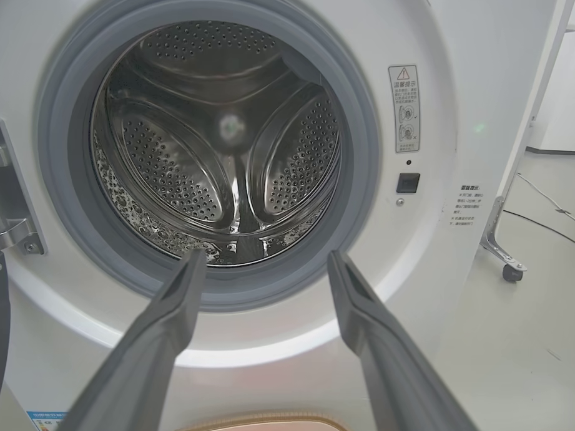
The point at (43, 423) has a depth from the camera of 40 cm.
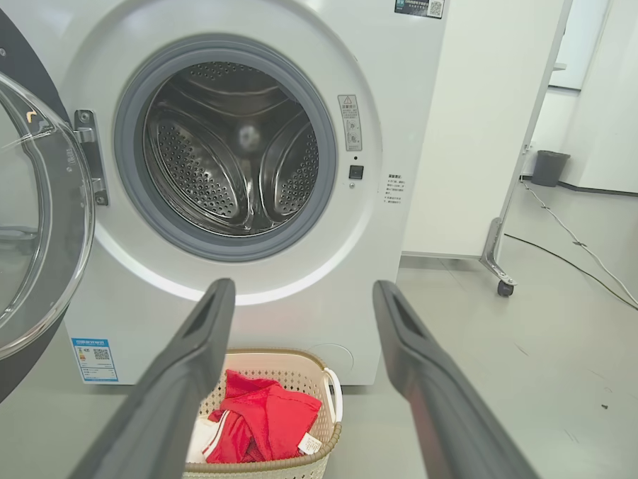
The point at (143, 339) has a depth from the camera of 62 cm.
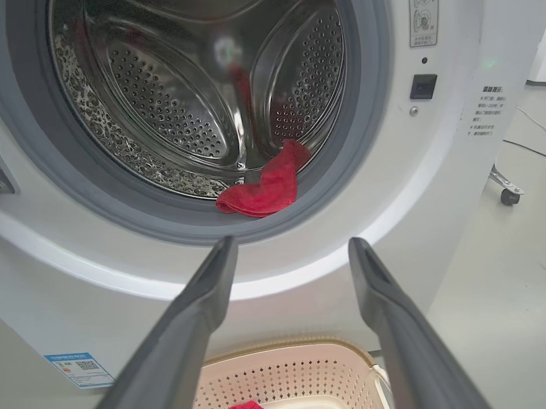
The point at (246, 389) has a depth from the camera of 42 cm.
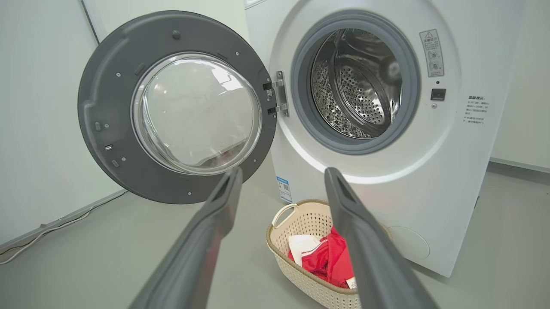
The point at (115, 289) has a depth from the camera of 66 cm.
